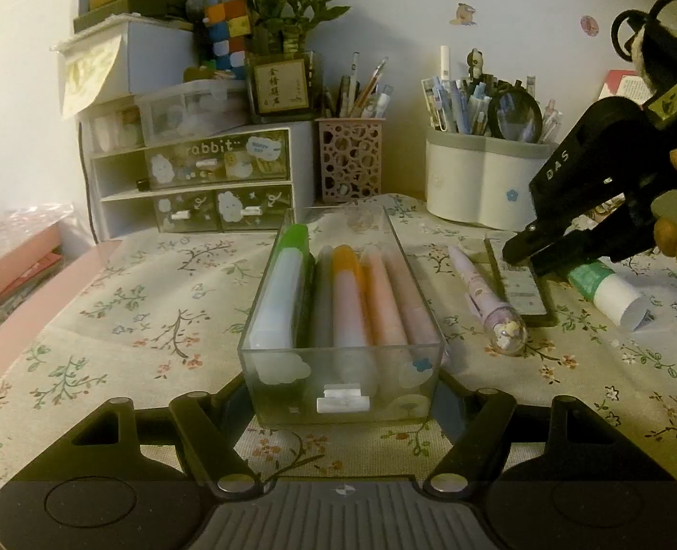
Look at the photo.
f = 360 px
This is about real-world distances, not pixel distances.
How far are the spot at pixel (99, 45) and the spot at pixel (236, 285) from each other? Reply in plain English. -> Taking depth into account, the spot at pixel (99, 45) and the spot at pixel (236, 285) are 25.0 cm apart.
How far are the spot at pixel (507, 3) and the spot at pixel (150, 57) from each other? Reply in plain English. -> Taking depth into account, the spot at pixel (507, 3) and the spot at pixel (150, 57) are 41.5 cm apart.
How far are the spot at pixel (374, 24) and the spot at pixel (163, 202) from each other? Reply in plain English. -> Taking depth into account, the spot at pixel (374, 24) and the spot at pixel (163, 202) are 31.7 cm apart.
